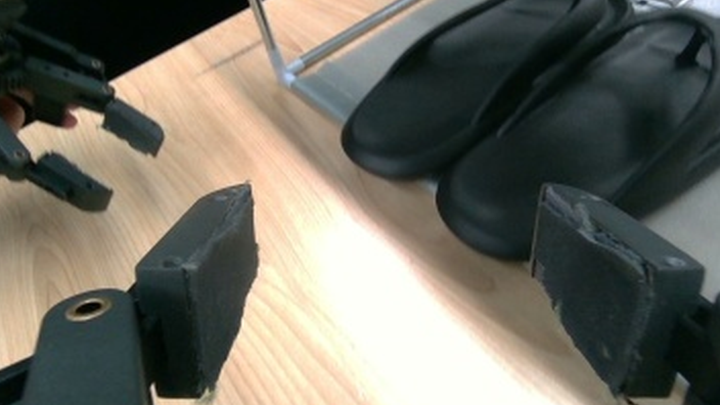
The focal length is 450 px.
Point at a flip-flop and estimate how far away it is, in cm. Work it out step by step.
Pixel: (671, 93)
Endpoints: (564, 67), (661, 204)
Apparent size = sqrt((661 - 564)^2 + (204 - 67)^2) = 168 px
True size: about 10.4 cm
Distance = focal length * true size / apparent size = 450 * 10.4 / 168 = 27.9 cm
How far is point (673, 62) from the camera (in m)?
0.320
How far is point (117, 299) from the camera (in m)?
0.066
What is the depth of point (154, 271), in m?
0.066
